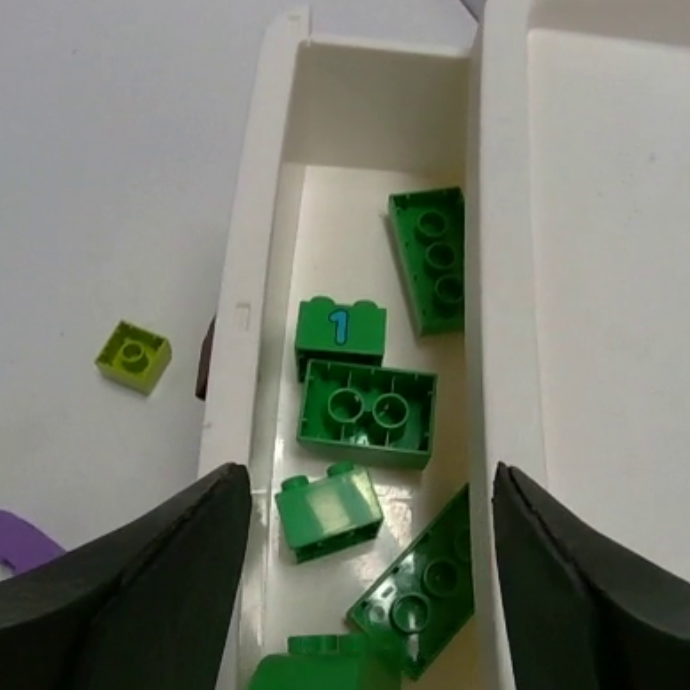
Q: Given the gripper's current pointing direction, how far ahead of the fingertips is the green brick at 369,415? Use cm. Round it. Just the number.
A: 7
